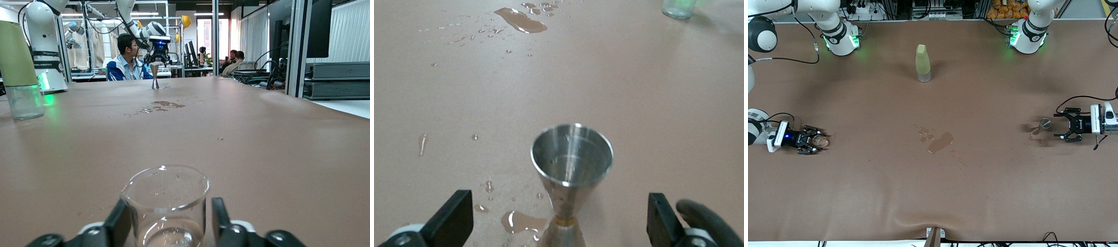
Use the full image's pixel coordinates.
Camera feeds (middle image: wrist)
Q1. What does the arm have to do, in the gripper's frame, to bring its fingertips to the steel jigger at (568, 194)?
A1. It needs 0.5 cm right, 0.7 cm up and 0.1 cm forward.

